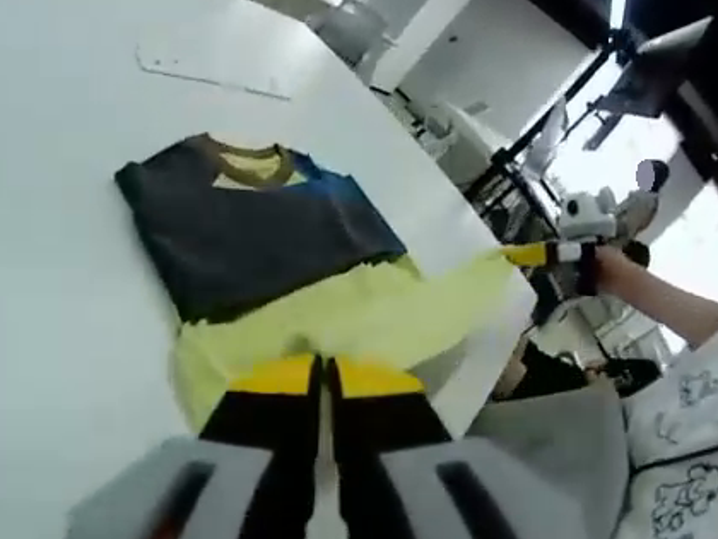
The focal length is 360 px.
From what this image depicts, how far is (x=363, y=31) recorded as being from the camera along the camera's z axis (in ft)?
8.131

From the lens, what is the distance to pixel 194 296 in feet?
0.806

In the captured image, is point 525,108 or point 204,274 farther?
point 525,108

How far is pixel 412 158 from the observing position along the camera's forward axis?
2.694 ft

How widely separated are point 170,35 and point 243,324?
51.9 centimetres

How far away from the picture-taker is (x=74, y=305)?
18.8 centimetres

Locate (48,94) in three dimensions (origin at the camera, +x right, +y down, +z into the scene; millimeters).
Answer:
(-323, -167, 237)

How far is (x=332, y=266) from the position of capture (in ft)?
1.213

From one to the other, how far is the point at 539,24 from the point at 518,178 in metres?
4.703

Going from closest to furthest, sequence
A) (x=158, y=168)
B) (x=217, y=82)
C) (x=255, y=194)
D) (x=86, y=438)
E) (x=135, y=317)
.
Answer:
(x=86, y=438)
(x=135, y=317)
(x=158, y=168)
(x=255, y=194)
(x=217, y=82)

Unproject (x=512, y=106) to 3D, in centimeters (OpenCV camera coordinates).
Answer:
(218.2, -213.2, 431.1)

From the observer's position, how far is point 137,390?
193mm

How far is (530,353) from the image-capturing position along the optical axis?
45.65 inches

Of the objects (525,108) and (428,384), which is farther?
(525,108)

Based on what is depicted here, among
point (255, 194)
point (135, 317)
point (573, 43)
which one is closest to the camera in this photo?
point (135, 317)

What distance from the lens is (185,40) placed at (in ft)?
1.563

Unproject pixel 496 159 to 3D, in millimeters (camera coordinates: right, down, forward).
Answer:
(439, -325, 1037)

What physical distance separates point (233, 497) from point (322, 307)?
11.41 inches

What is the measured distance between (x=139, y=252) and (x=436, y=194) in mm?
648

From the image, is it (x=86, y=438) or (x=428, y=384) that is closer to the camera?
(x=86, y=438)

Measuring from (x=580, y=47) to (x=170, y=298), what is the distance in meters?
5.485

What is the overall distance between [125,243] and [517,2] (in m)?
5.704

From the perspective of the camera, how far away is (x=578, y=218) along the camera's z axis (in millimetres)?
432
